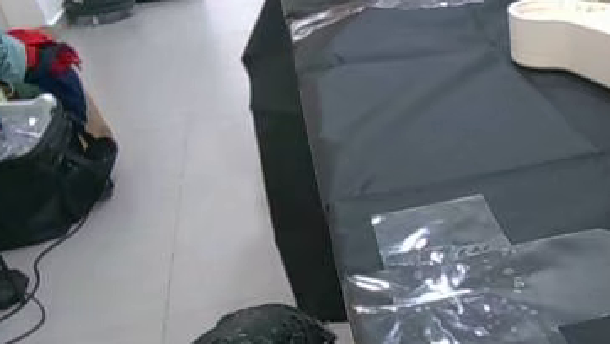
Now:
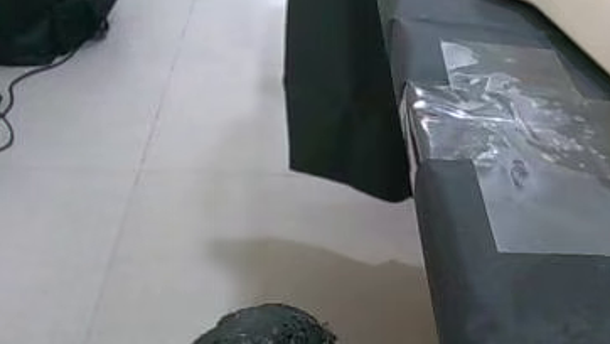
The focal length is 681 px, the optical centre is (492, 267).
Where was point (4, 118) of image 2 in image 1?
[33, 298]
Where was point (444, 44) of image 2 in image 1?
[376, 223]
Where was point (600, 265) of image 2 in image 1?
out of view
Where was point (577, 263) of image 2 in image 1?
out of view
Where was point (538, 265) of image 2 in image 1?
out of view
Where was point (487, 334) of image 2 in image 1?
out of view
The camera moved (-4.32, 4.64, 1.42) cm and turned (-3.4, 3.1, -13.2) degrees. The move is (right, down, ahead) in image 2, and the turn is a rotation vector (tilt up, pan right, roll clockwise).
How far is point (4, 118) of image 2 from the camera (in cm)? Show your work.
Same point in image 1: (33, 298)
Lens distortion: too large to triangulate
Estimated depth ≈ 131.7 cm
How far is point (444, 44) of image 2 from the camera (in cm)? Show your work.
Same point in image 1: (376, 223)
Lens distortion: small
With the camera's turn undone = (376, 223) rotated by (3.4, -3.1, 13.2) degrees = (355, 152)
Parallax in y = 152 − 44 = 108 px
Pixels from centre = 152 − 267 = -115 px
Depth = (focal length × move down − pixels from centre × move ahead) ÷ parallax = (681 × 4.64 − (-115) × 1.42) ÷ 108 = (3159.84 − (-163.3)) ÷ 108 = 3323.14 ÷ 108 = 30.8 cm
